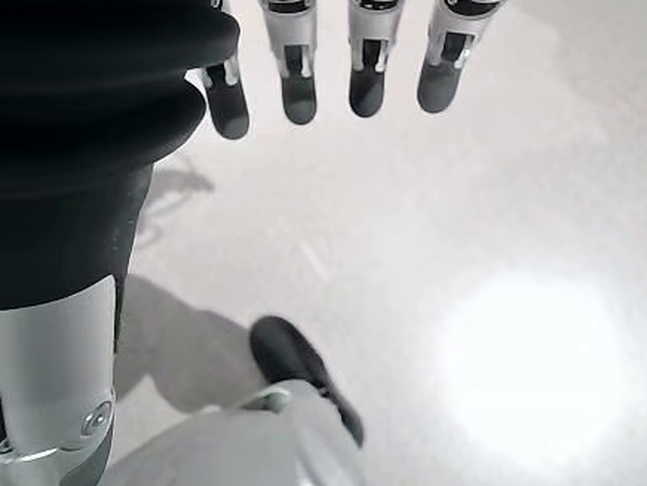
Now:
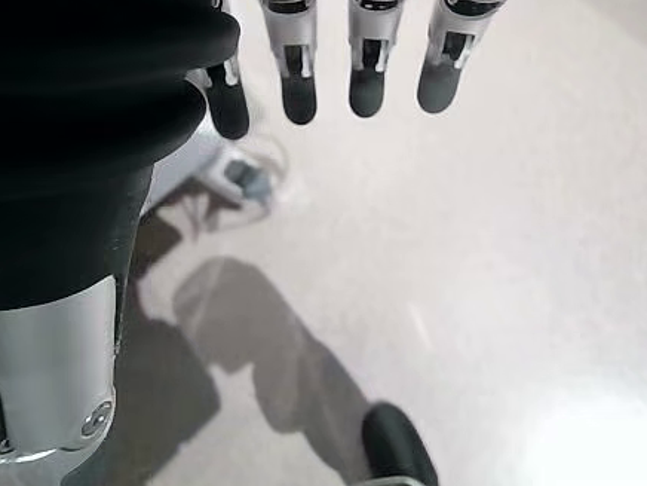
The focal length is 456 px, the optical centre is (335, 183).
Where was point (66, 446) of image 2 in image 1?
on the gripper
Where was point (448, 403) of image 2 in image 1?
[328, 303]
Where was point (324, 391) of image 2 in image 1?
[214, 332]
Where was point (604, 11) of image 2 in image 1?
out of view
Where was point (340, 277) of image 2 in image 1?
[207, 223]
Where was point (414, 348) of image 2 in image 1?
[289, 266]
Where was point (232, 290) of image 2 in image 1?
hidden
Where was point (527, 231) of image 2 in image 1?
[363, 136]
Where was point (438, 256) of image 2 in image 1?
[292, 179]
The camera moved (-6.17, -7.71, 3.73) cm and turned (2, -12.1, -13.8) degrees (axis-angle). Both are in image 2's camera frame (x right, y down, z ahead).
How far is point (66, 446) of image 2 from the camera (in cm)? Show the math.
Same point in image 1: it moves with the camera, so can't triangulate
Estimated depth ≈ 7.4 cm
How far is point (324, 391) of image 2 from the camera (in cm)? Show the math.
Same point in image 1: (214, 332)
Lens distortion: small
Corrected for the turn = (214, 332) rotated by (-2, 12.1, 13.8) degrees = (279, 322)
Disparity in y = 322 - 391 = -69 px
Pixels from centre = 322 - 183 = 139 px
Depth = (focal length · move down - pixels from centre · move ahead) / disparity = (456 · (-7.71) - 139 · 3.73) / (-69) = (-3515.76 - 518.47) / (-69) = -4034.23 / (-69) = 58.5 cm
